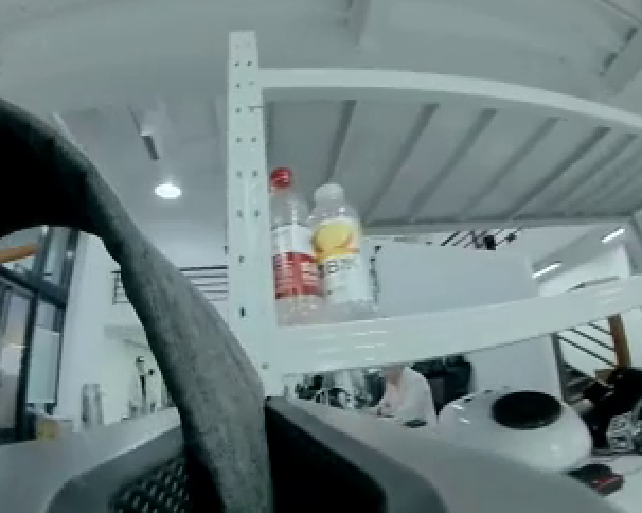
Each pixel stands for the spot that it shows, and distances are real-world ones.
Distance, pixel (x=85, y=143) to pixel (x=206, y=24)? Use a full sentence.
The vector from pixel (x=85, y=143) to pixel (x=206, y=24) has a length of 4720mm.
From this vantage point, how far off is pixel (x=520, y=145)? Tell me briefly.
The range from the camera to pixel (x=520, y=145) is 784mm.
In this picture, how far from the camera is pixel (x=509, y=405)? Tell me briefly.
The camera's distance to pixel (x=509, y=405) comes out to 783mm.
